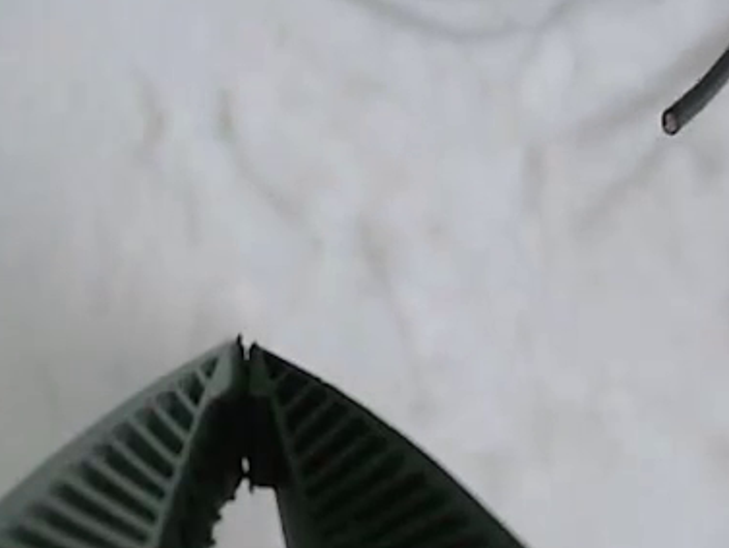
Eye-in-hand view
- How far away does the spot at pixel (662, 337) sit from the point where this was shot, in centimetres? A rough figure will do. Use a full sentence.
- The distance between the lens and the spot at pixel (662, 337) is 17 centimetres.
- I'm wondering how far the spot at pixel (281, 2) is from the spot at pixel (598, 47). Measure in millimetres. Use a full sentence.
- In the real scene, the spot at pixel (598, 47) and the spot at pixel (281, 2) are separated by 79 millimetres, point to point.
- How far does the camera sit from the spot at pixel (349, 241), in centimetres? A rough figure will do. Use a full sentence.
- The spot at pixel (349, 241) lies at roughly 19 centimetres from the camera.
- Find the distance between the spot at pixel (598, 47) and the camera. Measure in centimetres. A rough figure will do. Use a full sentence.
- The z-distance from the camera to the spot at pixel (598, 47) is 20 centimetres.
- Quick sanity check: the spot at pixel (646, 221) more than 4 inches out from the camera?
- yes
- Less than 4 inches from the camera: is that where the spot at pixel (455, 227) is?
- no
